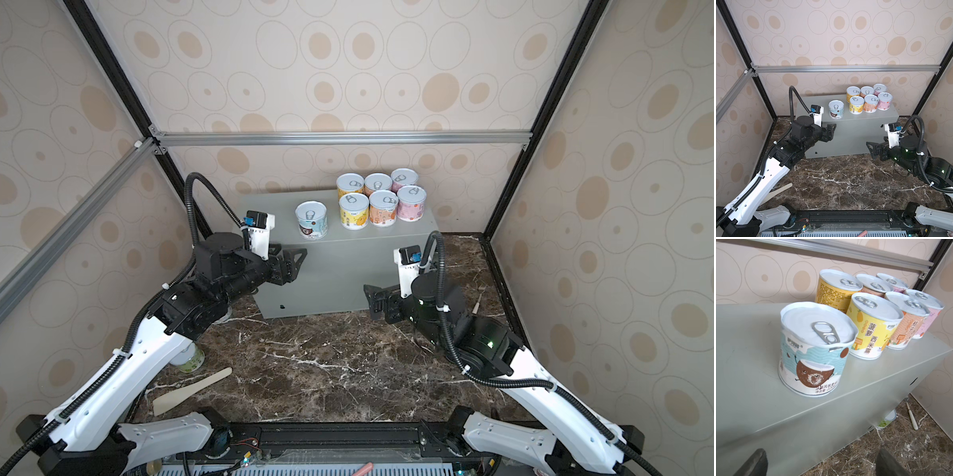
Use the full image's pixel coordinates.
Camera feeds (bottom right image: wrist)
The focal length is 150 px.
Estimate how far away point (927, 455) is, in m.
0.532
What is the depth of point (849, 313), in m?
0.207
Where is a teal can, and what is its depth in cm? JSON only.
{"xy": [815, 350], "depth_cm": 11.8}
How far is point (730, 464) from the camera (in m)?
0.138
